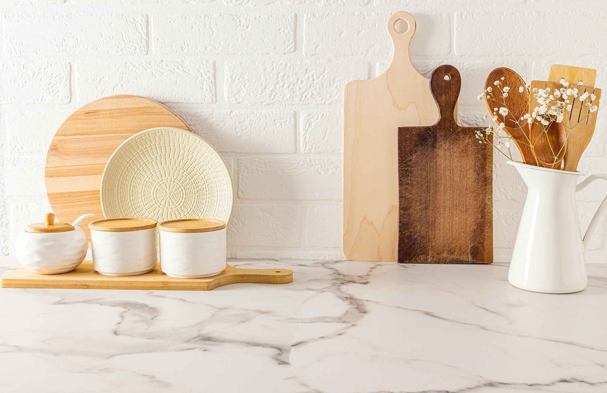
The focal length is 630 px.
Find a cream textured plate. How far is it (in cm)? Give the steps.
Pixel: (166, 177)
Edges: (102, 176), (230, 181)
Apparent span = √((230 − 102)² + (181 − 176)²) = 128 px
Physical span ≈ 20.5 cm
Depth = focal length × physical span ÷ apparent span = 630 × 20.5 ÷ 128 = 100.9 cm
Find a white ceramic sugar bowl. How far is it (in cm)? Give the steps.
Pixel: (51, 246)
Edges: (15, 253), (85, 238)
Apparent span = √((85 − 15)² + (253 − 238)²) = 72 px
Physical span ≈ 9.9 cm
Depth = focal length × physical span ÷ apparent span = 630 × 9.9 ÷ 72 = 86.6 cm
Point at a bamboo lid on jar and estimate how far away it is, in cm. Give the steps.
Pixel: (191, 225)
Edges: (157, 226), (225, 224)
Apparent span = √((225 − 157)² + (226 − 224)²) = 68 px
Physical span ≈ 9.4 cm
Depth = focal length × physical span ÷ apparent span = 630 × 9.4 ÷ 68 = 87.1 cm
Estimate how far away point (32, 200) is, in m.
1.040
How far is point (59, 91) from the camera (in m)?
1.020
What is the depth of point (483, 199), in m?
0.978
